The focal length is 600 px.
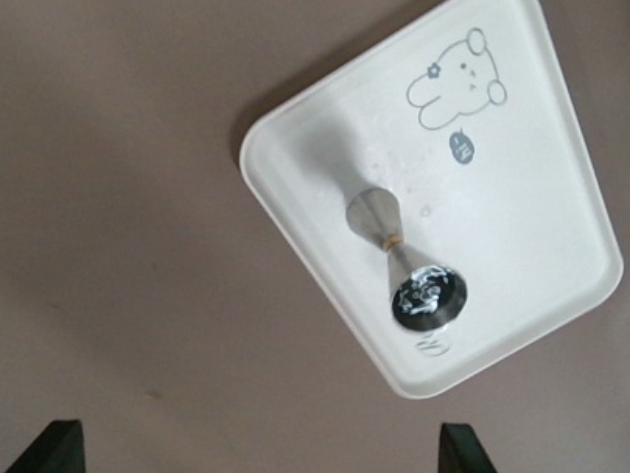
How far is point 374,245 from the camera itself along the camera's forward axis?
18.18 inches

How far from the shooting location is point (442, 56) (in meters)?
0.400

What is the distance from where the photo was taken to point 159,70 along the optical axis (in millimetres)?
368

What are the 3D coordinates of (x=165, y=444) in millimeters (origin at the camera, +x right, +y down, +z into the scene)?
(-132, 183, 529)

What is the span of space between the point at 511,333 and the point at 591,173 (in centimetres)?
16.3

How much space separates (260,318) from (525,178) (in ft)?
0.760

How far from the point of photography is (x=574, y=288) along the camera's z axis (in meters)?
0.533

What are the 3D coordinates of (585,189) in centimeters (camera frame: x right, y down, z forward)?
(21.2, -3.7, 47.7)

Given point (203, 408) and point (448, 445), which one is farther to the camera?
point (203, 408)

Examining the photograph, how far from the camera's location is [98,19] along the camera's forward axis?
34.6cm

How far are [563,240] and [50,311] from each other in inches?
16.09

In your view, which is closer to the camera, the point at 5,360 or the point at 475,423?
the point at 5,360

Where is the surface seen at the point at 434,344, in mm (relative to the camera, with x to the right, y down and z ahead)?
(105, 95, 532)

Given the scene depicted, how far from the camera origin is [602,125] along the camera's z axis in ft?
1.492

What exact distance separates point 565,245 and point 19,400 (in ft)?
1.514

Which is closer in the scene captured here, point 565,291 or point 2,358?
point 2,358

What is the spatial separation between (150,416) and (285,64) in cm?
31.5

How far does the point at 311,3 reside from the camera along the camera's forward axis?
0.367 m

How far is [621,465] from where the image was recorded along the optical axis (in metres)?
0.690

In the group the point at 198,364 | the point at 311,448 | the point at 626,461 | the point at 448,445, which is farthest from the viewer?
the point at 626,461

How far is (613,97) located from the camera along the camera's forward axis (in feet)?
1.458

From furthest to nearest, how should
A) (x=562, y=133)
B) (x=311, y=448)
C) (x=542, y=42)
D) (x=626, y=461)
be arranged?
1. (x=626, y=461)
2. (x=311, y=448)
3. (x=562, y=133)
4. (x=542, y=42)

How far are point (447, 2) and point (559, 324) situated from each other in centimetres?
31.0
